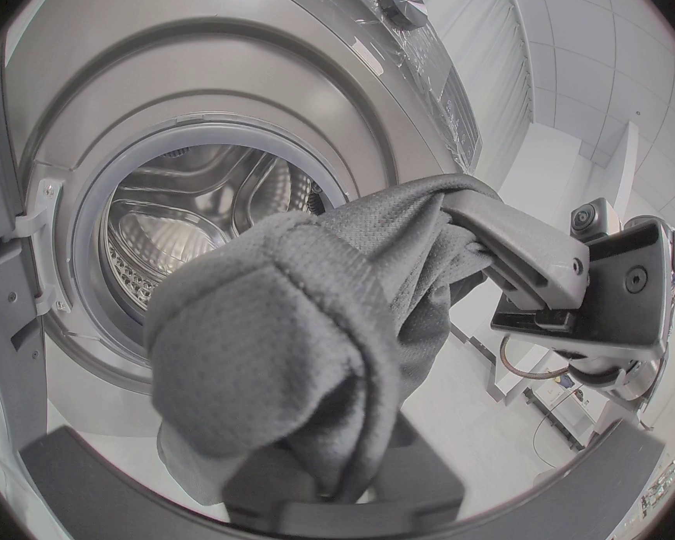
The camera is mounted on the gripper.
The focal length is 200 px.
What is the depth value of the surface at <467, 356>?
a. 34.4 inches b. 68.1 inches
b.

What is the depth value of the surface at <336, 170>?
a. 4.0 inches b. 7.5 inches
b.

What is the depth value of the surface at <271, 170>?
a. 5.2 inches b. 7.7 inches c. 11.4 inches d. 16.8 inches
d.

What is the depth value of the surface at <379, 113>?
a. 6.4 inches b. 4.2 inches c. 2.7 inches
a.

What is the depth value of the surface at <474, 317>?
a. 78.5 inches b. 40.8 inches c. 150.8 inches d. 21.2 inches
a.

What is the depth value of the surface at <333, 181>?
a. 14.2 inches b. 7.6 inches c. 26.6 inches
b.

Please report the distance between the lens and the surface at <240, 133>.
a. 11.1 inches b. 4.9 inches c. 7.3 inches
b.

